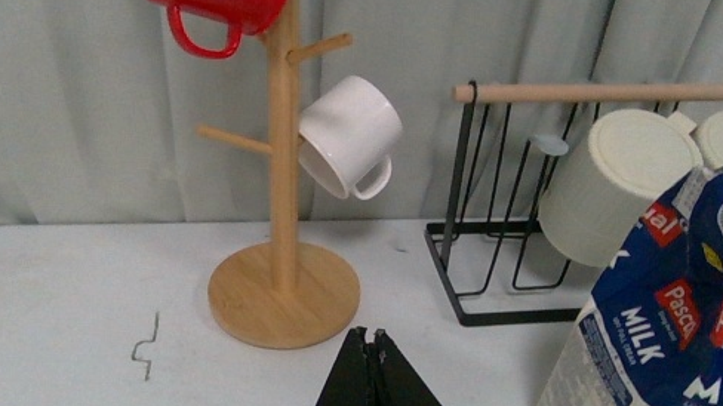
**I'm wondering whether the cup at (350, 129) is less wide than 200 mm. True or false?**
True.

